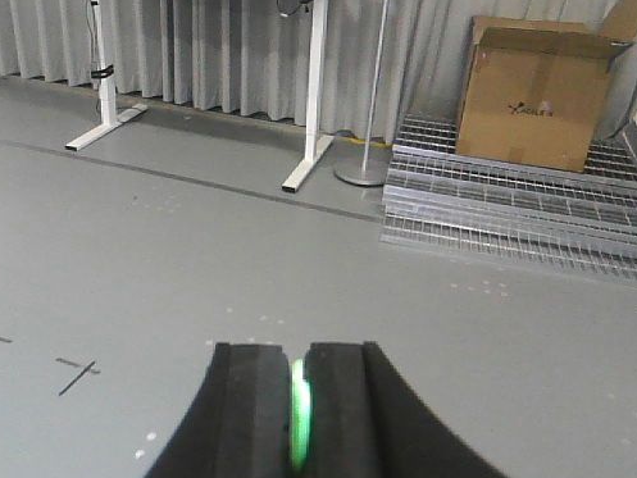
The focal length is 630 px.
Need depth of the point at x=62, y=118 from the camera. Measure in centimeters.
It's about 307.2 cm away.
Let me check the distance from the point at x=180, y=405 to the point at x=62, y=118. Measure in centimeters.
Just about 207.5 cm.
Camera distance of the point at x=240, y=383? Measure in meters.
0.105 m or so.
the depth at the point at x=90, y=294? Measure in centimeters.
The point at x=90, y=294 sits about 186.5 cm away.
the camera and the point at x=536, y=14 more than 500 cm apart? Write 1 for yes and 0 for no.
0
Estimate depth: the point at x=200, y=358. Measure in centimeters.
The point at x=200, y=358 sits about 166.1 cm away.
